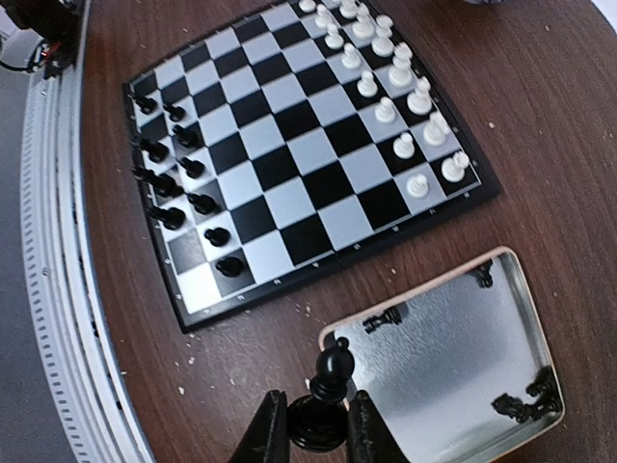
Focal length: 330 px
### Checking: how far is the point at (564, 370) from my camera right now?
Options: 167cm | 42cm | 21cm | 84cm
21cm

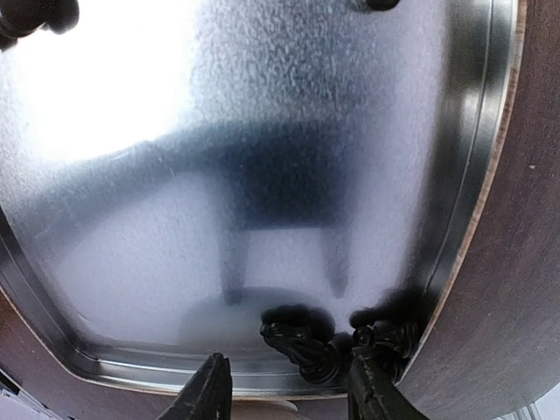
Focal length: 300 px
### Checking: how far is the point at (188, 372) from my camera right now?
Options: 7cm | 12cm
12cm

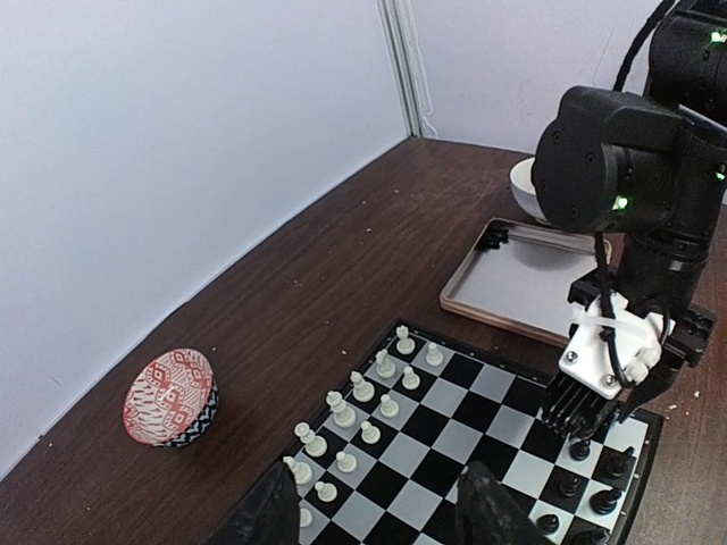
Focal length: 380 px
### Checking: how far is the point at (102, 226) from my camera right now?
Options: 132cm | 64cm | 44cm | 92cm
44cm

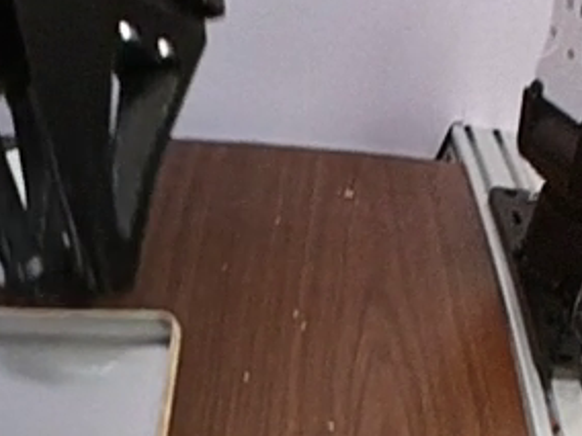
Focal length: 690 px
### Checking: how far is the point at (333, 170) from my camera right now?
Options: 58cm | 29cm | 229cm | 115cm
58cm

